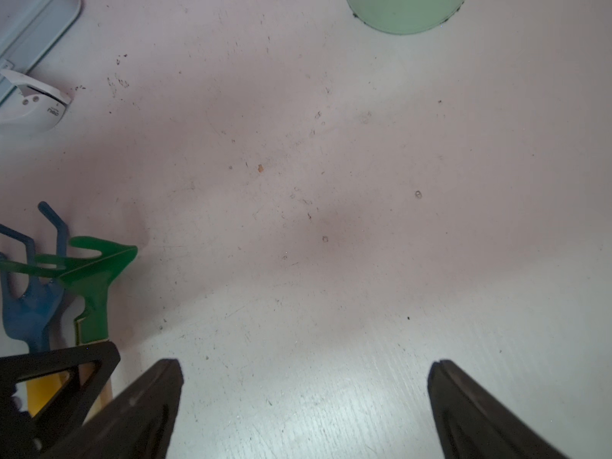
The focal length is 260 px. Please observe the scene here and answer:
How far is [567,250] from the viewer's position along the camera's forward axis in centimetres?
17.8

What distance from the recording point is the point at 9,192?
0.246 metres

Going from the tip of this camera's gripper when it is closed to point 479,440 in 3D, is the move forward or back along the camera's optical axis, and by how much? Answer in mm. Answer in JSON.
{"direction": "back", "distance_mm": 25}

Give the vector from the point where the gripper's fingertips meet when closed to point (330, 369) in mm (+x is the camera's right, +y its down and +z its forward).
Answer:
(16, 44, 92)

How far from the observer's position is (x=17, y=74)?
235 mm

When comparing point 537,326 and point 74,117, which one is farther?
point 74,117

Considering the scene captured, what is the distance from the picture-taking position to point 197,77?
0.237 metres

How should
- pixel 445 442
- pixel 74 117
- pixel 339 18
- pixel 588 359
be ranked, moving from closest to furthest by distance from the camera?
1. pixel 445 442
2. pixel 588 359
3. pixel 339 18
4. pixel 74 117

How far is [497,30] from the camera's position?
0.678 feet

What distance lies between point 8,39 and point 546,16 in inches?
18.37

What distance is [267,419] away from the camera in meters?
0.188

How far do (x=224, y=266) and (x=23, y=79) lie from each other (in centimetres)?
24.4

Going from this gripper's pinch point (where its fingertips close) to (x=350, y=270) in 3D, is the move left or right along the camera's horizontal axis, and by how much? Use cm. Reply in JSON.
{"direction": "right", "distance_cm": 3.2}

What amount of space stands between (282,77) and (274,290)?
17.0 cm

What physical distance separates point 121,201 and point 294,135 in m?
0.161

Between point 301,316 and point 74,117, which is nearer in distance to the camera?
point 301,316

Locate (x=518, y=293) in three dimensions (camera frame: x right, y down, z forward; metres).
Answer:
(0.149, 0.042, 0.178)

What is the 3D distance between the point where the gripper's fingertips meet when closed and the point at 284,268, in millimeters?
110

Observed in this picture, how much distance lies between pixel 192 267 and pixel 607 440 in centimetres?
30.4

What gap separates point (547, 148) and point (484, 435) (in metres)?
0.210

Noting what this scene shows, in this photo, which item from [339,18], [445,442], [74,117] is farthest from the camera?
[74,117]

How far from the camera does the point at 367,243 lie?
196 millimetres

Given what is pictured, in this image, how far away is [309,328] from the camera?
0.632ft

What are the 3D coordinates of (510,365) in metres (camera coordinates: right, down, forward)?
(0.139, 0.087, 0.173)

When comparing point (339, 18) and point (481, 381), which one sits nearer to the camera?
point (481, 381)

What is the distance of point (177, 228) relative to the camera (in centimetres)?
21.8

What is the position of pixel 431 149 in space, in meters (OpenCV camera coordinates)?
(0.098, -0.058, 0.200)
